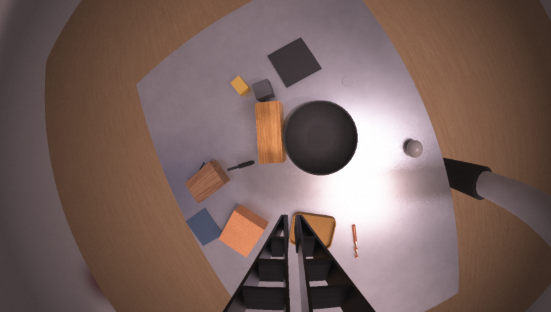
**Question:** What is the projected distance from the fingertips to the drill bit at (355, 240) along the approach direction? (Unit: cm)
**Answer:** 21.2 cm

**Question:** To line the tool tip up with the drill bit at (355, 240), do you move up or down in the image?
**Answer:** down

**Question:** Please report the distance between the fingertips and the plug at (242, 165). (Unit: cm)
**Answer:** 33.6 cm

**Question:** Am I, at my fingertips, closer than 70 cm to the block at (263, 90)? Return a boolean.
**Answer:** true

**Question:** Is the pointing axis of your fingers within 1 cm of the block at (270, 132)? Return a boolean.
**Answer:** false

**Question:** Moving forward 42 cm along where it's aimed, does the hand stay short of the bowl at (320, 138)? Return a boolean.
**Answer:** false

